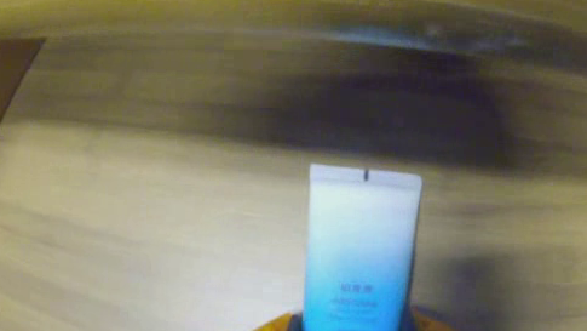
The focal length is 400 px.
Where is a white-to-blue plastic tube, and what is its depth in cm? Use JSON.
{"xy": [358, 284], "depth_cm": 12.2}
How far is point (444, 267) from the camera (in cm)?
16.2
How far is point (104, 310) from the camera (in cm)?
15.3
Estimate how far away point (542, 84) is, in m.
0.196
